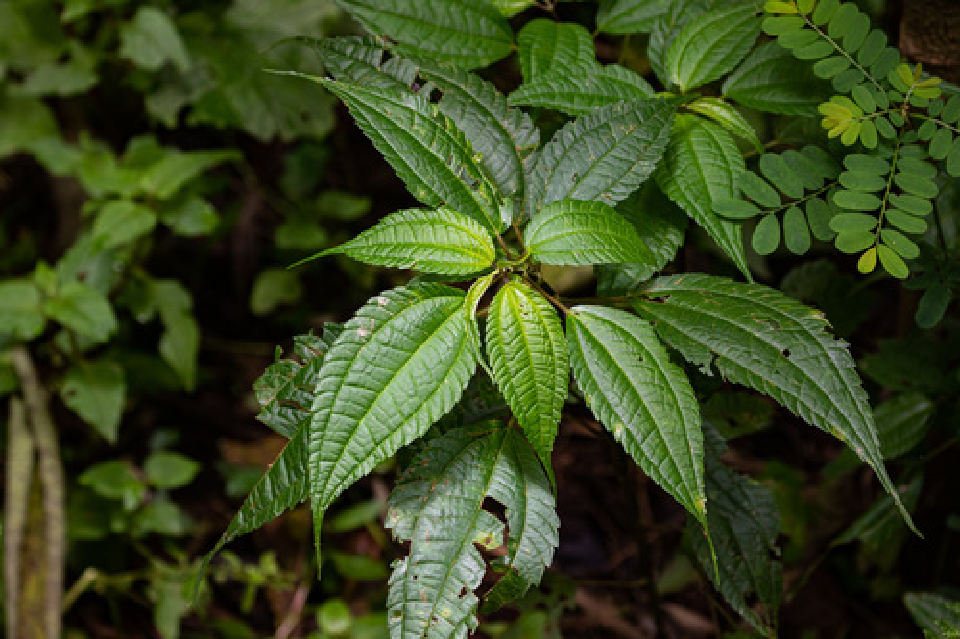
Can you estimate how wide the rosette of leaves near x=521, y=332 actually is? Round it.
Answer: 25 centimetres.
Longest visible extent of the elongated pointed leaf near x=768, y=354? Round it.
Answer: 14 centimetres.
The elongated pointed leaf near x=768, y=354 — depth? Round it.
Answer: 40 centimetres.
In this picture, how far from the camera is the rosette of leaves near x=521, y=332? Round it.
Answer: 40 centimetres.
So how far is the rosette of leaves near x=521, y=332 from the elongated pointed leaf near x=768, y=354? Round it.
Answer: 10 centimetres.
